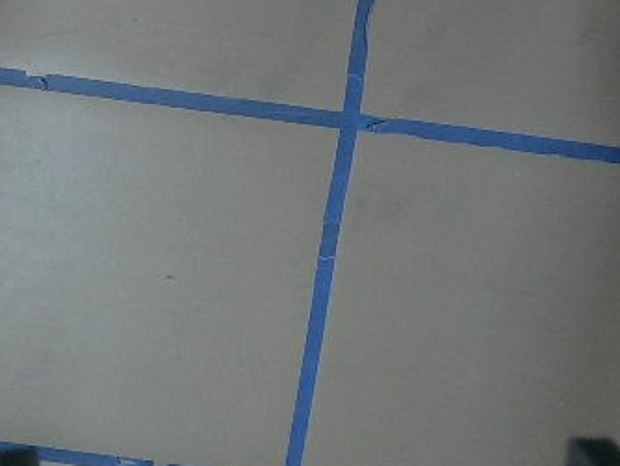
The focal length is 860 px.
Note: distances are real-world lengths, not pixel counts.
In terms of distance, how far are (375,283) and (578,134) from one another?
0.476ft

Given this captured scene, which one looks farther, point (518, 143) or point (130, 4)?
point (518, 143)

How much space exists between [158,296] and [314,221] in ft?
0.345

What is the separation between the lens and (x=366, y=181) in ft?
1.673

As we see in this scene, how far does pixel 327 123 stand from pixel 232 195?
70 millimetres

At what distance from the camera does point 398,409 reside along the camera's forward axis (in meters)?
0.554

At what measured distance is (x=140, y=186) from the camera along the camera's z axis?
504mm

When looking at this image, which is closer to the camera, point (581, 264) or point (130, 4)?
point (130, 4)

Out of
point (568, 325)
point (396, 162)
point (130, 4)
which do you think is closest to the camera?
point (130, 4)

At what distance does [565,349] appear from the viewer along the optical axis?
54.8 cm

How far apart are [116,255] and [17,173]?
0.249 feet

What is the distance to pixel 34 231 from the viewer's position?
1.668 ft

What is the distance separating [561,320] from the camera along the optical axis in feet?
1.778

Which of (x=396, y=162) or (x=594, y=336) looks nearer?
(x=396, y=162)

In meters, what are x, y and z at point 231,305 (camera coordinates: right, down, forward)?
(-0.048, 0.044, 0.529)

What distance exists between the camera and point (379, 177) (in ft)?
1.672

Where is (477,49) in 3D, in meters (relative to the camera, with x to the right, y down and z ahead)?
(0.095, -0.104, 0.491)

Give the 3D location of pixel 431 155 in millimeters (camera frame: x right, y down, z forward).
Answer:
(70, -46, 507)

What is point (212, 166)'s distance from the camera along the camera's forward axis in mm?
502

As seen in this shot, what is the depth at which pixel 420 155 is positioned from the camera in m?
0.507

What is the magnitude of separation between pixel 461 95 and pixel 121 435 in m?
0.296

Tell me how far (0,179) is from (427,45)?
261 mm

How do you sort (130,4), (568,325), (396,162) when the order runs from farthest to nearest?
(568,325) > (396,162) > (130,4)
